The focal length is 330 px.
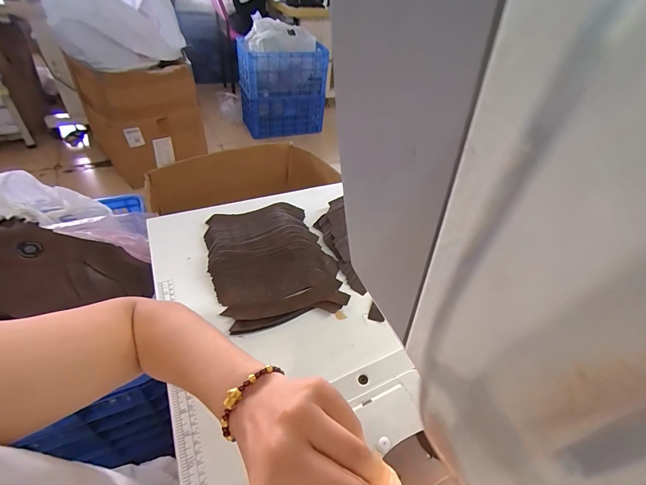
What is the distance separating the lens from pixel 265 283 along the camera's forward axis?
497mm

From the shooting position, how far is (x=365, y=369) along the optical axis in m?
0.422

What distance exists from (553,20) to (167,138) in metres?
1.964

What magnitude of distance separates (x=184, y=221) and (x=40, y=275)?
9.92 inches

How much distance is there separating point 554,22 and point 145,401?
2.513ft

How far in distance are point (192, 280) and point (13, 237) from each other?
33.3 cm

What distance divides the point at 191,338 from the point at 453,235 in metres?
0.257

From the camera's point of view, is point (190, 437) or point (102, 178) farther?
point (102, 178)

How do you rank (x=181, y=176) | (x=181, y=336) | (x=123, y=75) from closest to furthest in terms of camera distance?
(x=181, y=336) → (x=181, y=176) → (x=123, y=75)

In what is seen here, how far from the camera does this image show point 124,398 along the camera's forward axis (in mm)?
609

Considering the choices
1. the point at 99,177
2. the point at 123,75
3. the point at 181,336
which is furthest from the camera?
the point at 99,177

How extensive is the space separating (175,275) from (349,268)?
27.0cm

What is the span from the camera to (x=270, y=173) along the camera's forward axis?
3.732ft

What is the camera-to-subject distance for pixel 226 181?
108.7cm

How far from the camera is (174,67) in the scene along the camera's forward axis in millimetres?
1621

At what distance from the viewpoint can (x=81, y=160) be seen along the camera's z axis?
2.004m

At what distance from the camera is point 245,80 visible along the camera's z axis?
224.3cm

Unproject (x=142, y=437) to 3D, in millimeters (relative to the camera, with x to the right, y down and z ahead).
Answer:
(-381, 410, 706)

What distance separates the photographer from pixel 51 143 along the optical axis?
1951 millimetres

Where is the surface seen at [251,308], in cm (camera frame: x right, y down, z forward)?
(-10.1, 9.4, 47.4)

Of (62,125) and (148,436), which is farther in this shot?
(62,125)

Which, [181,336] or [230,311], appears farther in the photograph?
[230,311]

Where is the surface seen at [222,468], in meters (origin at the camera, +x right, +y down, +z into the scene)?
(-0.104, 0.231, 0.342)
